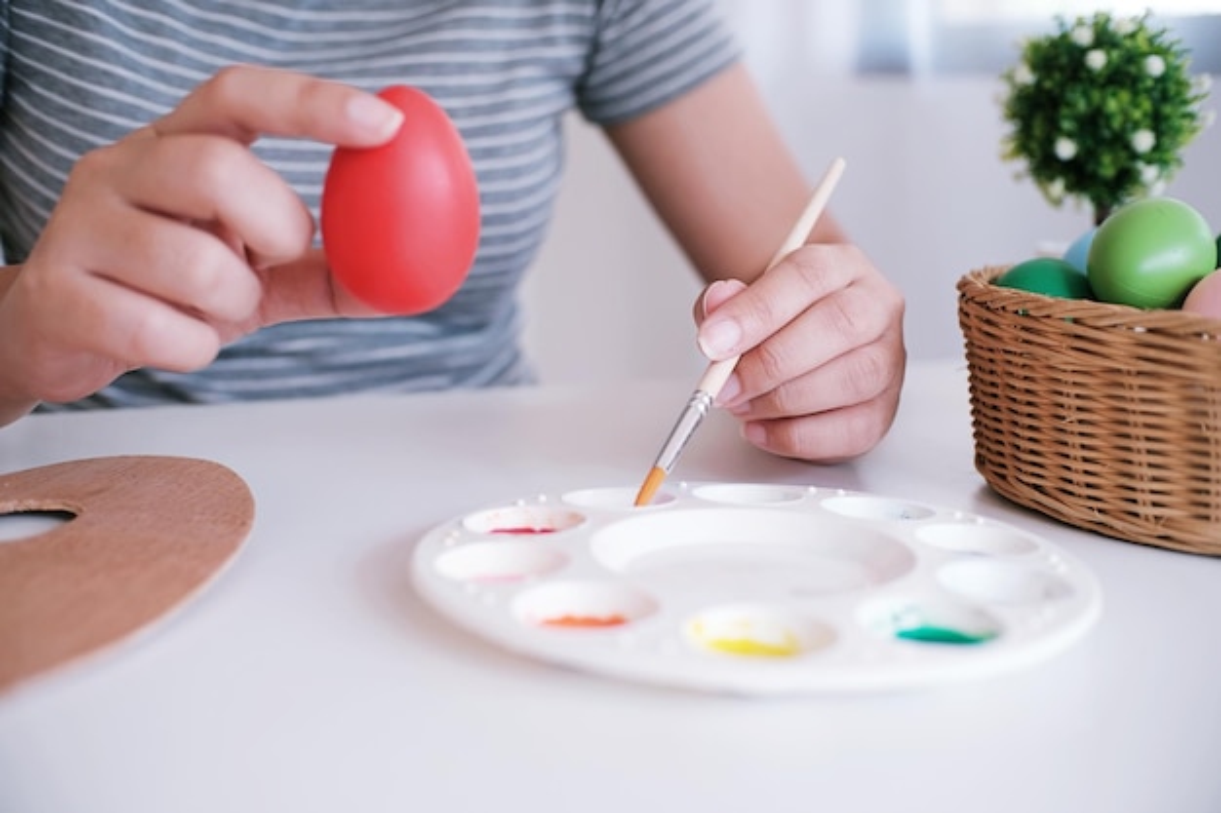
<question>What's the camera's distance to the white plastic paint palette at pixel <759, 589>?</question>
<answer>47.1 cm.</answer>
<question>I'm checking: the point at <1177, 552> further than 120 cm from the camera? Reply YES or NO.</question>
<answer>NO.</answer>
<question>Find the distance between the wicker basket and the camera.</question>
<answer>52.1 cm.</answer>
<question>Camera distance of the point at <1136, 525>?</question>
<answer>52.8 cm.</answer>
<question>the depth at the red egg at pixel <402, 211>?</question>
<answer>50.5 cm.</answer>
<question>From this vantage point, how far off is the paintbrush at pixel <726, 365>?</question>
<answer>57.5 cm.</answer>
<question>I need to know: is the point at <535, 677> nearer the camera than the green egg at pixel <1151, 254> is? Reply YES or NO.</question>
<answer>YES.</answer>
